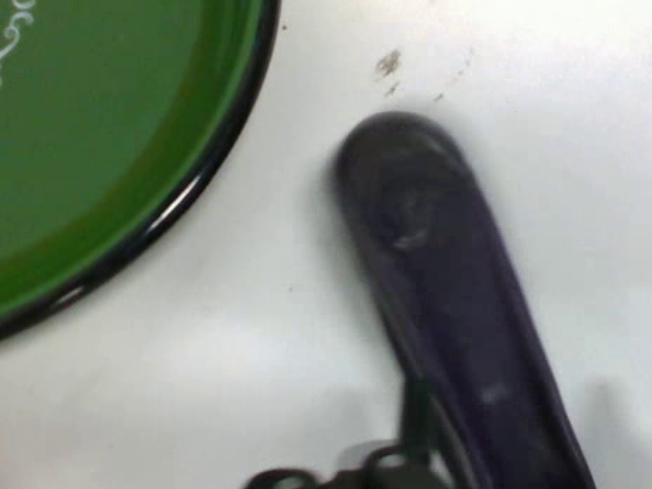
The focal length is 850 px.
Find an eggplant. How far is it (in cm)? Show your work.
Position in the image: (454, 316)
Edges: (401, 364), (531, 314)
Apparent span = sqrt((531 - 401)^2 + (364 - 314)^2) = 139 px
Actual span: about 3.9 cm
Depth = focal length * actual span / apparent span = 850 * 3.9 / 139 = 23.8 cm
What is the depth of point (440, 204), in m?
0.241
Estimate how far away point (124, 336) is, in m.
0.242
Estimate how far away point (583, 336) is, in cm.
24.6
